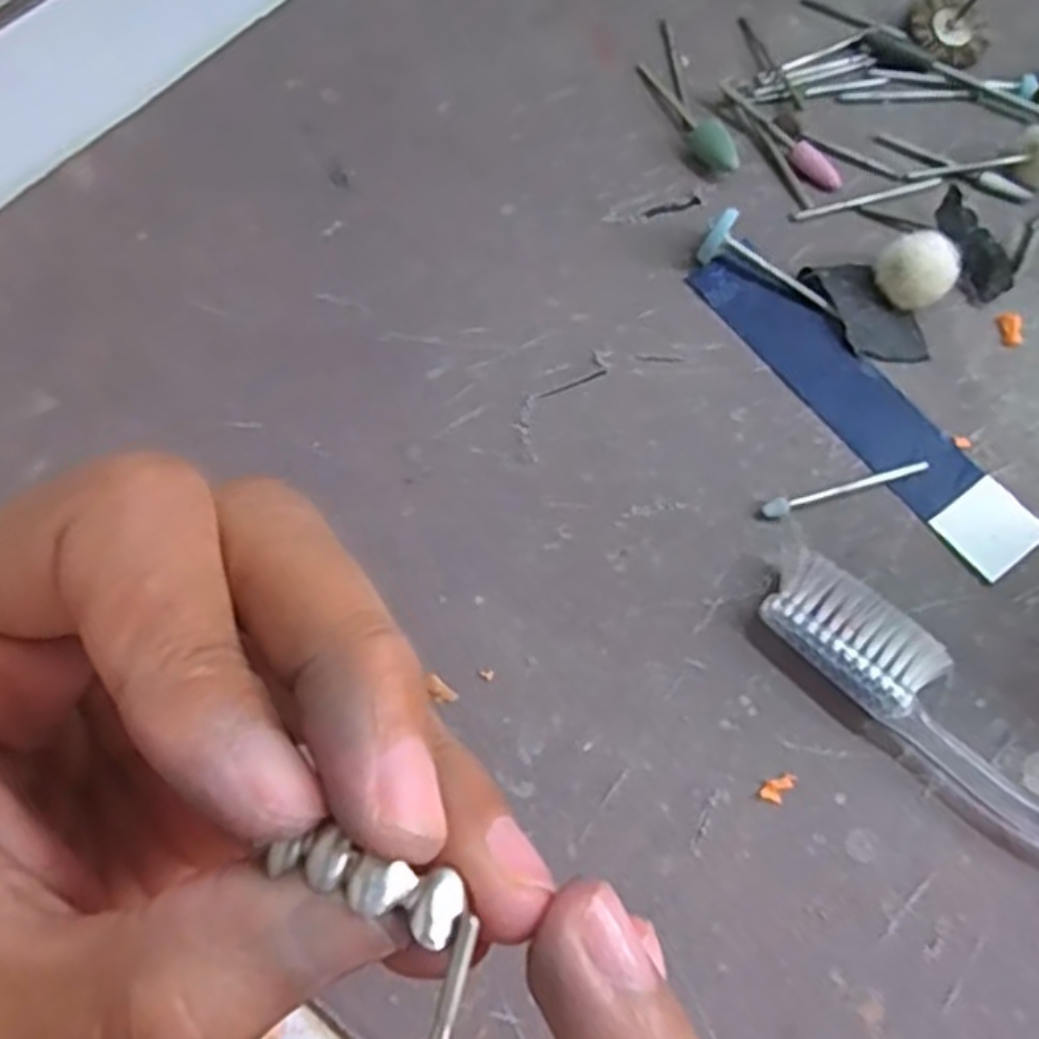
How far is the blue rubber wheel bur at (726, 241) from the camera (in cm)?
23.6
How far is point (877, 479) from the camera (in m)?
0.215
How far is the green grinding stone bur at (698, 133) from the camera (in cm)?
25.6
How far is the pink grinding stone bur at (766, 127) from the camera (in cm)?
25.7
